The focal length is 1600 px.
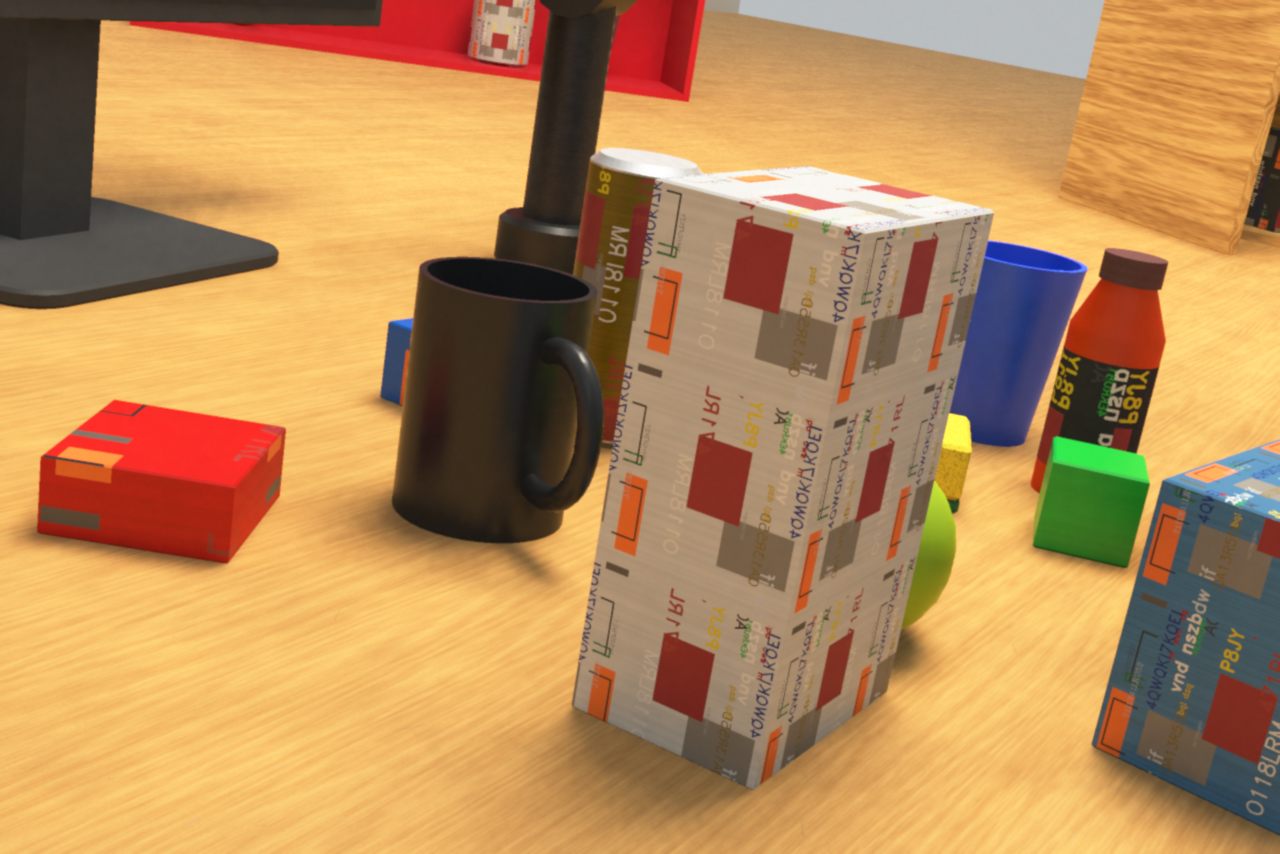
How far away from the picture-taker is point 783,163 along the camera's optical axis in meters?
1.86

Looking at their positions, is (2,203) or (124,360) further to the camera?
(2,203)

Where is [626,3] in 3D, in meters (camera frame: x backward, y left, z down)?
(-1.066, 0.009, -0.282)

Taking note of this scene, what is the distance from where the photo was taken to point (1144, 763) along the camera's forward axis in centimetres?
51.8

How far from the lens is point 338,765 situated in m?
0.45

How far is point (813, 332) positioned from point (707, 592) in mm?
85

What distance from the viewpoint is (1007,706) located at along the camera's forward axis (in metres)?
0.55

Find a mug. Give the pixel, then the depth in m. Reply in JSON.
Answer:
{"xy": [497, 401], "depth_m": 0.599}

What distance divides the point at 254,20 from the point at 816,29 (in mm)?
4572

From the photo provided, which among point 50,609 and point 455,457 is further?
point 455,457

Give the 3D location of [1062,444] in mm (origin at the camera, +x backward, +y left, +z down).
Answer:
(-725, -192, 8)

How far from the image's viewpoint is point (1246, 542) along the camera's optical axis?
48.7 cm

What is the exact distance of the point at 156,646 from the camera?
0.49 m

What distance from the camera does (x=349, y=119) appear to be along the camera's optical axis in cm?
164.8

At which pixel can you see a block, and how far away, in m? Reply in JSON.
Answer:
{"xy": [1091, 502], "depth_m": 0.700}

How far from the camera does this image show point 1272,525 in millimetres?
481

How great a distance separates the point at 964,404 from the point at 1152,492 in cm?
10.6

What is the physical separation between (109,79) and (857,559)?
1.38 meters
